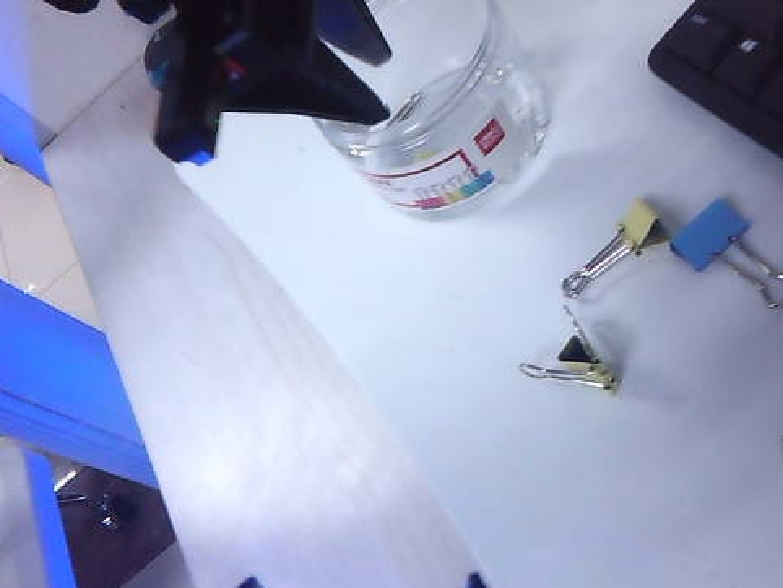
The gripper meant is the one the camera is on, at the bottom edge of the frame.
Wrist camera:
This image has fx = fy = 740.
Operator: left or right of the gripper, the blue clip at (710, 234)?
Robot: right
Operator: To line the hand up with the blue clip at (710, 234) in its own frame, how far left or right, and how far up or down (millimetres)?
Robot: right: 110 millimetres; down: 47 millimetres
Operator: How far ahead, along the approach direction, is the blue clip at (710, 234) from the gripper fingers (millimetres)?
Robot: 197 millimetres
